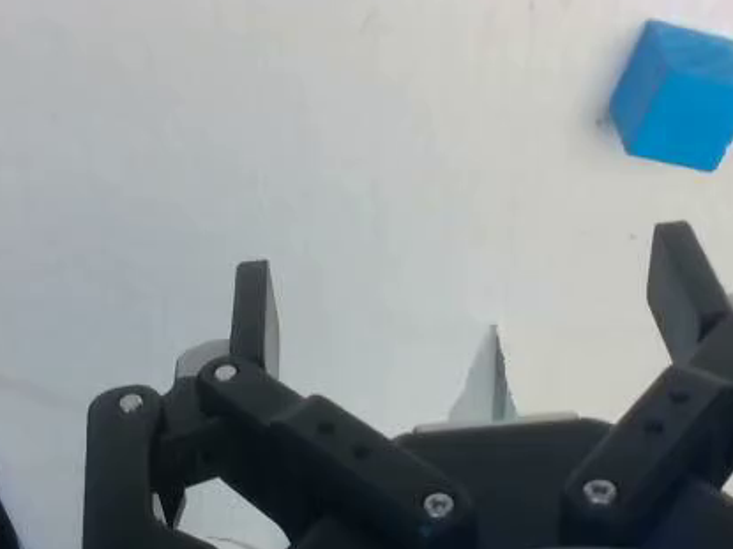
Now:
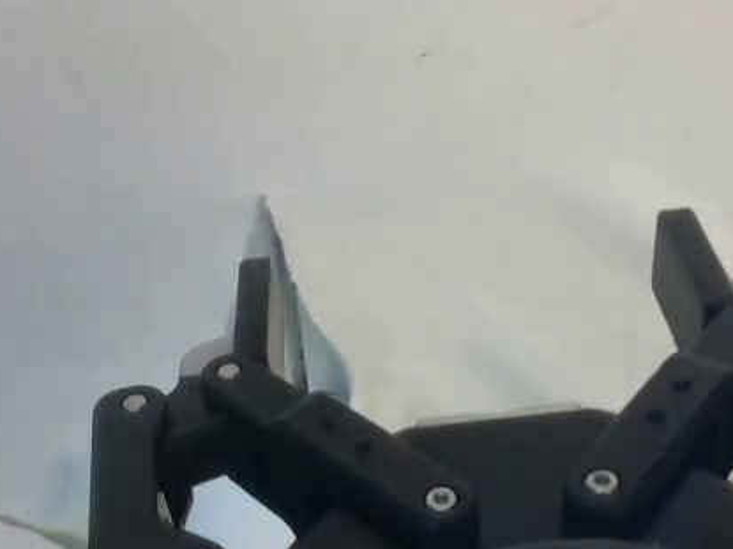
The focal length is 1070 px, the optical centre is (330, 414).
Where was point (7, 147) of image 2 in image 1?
[321, 275]
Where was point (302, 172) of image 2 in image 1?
[527, 308]
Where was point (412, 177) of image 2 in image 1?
[610, 318]
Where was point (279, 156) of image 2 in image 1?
[513, 296]
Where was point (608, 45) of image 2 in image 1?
out of view
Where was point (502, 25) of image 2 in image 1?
[693, 219]
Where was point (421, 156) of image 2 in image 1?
[619, 304]
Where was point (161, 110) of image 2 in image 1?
[434, 258]
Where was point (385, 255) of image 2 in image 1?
[580, 373]
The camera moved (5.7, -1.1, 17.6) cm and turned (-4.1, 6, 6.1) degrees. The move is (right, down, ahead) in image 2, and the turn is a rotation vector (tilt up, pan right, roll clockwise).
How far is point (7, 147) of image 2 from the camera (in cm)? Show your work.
Match in image 1: (321, 275)
Lens distortion: small
With the camera's turn undone = (321, 275) rotated by (4.1, -6, -6.1) degrees = (189, 203)
Disparity in x = 189 - 7 = 182 px
Pixels from centre = 189 - 330 = -141 px
Depth = (focal length * move right - pixels from centre * move ahead) / disparity = (1070 * 5.7 - (-141) * 17.6) / 182 = (6099 - (-2481.6)) / 182 = 8580.6 / 182 = 47.1 cm
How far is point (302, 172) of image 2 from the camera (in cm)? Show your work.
Match in image 1: (527, 308)
Lens distortion: small
With the camera's turn undone = (527, 308) rotated by (4.1, -6, -6.1) degrees = (398, 218)
Disparity in x = 398 - 302 = 96 px
Pixels from centre = 398 - 330 = 68 px
Depth = (focal length * move right - pixels from centre * move ahead) / disparity = (1070 * 5.7 - 68 * 17.6) / 96 = (6099 - 1196.8) / 96 = 4902.2 / 96 = 51.1 cm
